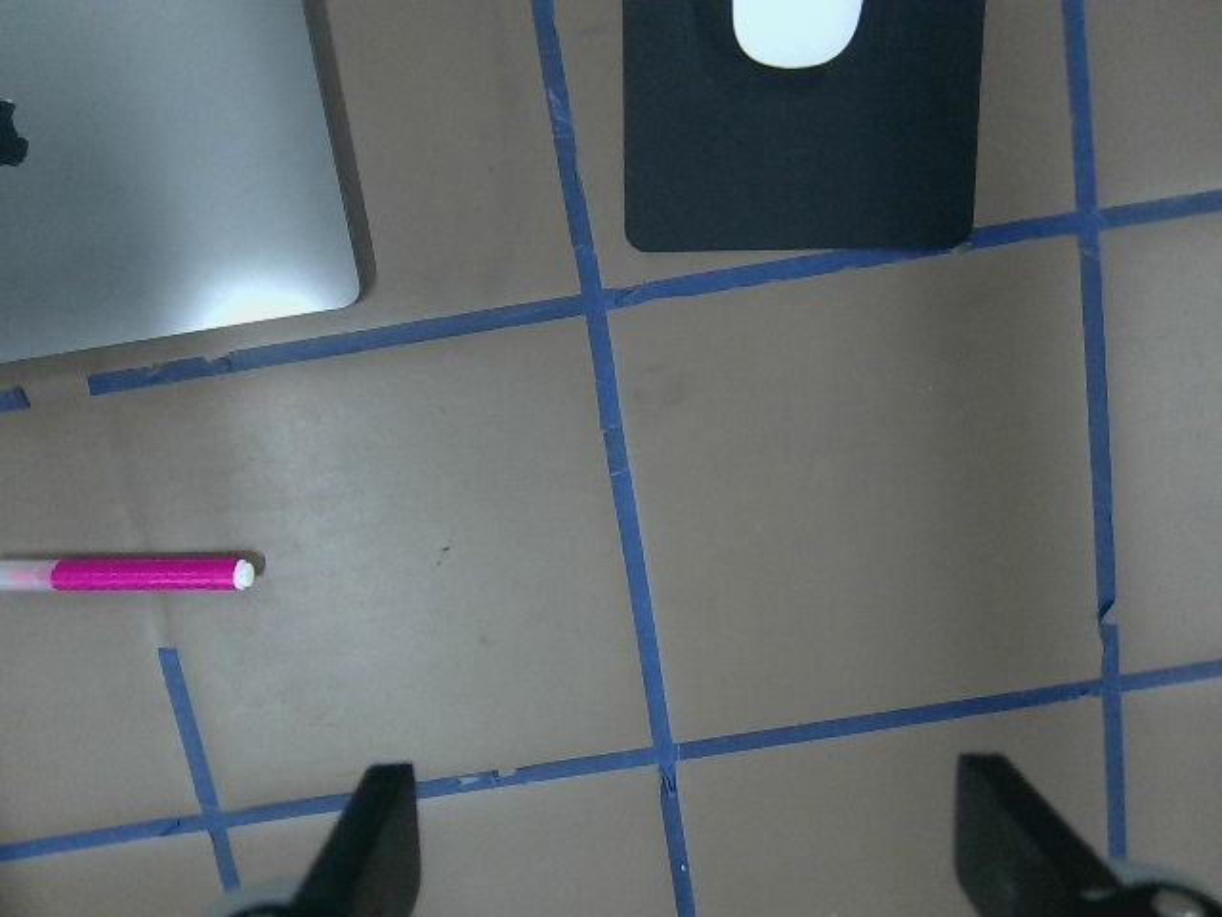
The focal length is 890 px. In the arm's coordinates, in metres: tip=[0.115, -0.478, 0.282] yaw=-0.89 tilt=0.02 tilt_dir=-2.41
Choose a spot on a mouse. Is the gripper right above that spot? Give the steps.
Mouse: pixel (783, 33)
Spot straight below the gripper: (639, 501)
Offset right in the picture ~ 0.066 m
Offset up in the picture ~ 0.213 m
Picture right, in the arm's axes = (cos(yaw), sin(yaw)) = (cos(-0.89), sin(-0.89)) = (0.629, -0.777)
Picture up, in the arm's axes = (-sin(yaw), cos(yaw)) = (0.777, 0.629)
Move = offset right * picture right + offset up * picture up = 0.066 * (0.629, -0.777) + 0.213 * (0.777, 0.629) = (0.207, 0.083) m
Target = tip + move = (0.115, -0.478) + (0.207, 0.083) = (0.322, -0.395) m
Length of the move = sqrt(0.207**2 + 0.083**2) = 0.223 m
Lined up (within 0.02 m)? 0.223 >= 0.02, so no
